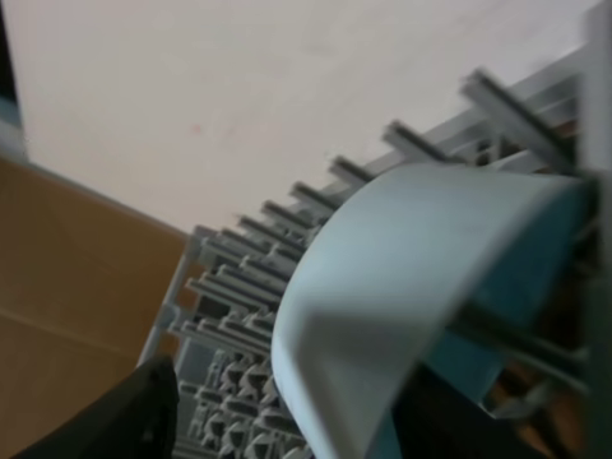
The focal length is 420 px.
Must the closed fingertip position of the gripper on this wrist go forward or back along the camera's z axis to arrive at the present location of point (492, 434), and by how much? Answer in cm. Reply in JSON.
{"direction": "back", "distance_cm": 3.4}

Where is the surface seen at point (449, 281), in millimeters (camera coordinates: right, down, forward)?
(29, 11, 86)

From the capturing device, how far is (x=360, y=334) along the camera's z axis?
0.298 feet

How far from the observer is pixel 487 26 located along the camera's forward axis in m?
0.24

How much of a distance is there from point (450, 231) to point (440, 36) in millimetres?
201

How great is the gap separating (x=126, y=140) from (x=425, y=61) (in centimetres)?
35.0

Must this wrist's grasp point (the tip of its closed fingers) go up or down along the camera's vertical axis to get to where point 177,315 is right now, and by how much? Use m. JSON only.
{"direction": "down", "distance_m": 0.070}

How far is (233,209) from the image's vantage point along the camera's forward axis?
0.55 meters

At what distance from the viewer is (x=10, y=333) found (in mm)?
572

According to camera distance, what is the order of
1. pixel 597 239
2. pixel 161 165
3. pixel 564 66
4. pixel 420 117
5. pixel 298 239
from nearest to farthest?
pixel 597 239
pixel 564 66
pixel 420 117
pixel 298 239
pixel 161 165

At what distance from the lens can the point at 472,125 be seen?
272 millimetres

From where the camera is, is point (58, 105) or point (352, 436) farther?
point (58, 105)

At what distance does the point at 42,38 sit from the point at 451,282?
1.365 ft

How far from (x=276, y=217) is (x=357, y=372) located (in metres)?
0.28

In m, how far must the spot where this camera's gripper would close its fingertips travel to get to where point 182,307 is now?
0.43

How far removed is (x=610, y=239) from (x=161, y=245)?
0.67 m

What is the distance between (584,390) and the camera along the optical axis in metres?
0.09

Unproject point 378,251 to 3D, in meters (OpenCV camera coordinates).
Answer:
(0.017, 0.005, 0.099)

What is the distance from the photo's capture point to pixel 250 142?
1.314 ft

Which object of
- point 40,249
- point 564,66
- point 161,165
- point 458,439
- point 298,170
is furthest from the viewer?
point 40,249

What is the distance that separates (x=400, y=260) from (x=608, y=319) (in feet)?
0.16

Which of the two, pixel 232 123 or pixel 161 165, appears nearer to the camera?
pixel 232 123

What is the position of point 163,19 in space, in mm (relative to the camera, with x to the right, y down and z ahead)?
(-103, -152, 294)

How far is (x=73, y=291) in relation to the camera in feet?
2.03

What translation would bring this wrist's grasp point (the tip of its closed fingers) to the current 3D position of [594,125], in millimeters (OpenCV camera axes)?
(86, -63, 24)

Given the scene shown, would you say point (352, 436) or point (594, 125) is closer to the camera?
point (352, 436)

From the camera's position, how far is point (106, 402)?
0.07m
